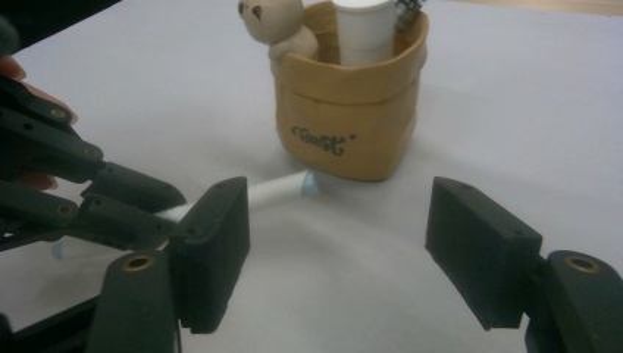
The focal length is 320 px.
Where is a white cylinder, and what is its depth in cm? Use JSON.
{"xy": [362, 25], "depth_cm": 12.6}
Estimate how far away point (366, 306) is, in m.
0.145
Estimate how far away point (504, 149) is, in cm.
19.3
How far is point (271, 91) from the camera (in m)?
0.267
